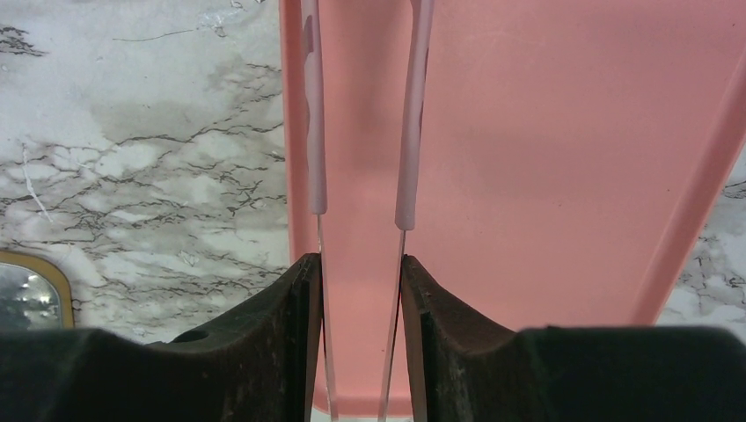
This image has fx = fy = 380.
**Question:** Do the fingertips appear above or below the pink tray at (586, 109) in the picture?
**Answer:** The fingertips appear below the pink tray at (586, 109) in the picture.

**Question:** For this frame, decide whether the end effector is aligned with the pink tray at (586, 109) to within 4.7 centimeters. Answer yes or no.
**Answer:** no

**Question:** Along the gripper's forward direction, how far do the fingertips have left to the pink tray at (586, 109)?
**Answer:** Looking down the gripper's axis, the fingertips are behind the pink tray at (586, 109) by 7.6 centimeters.

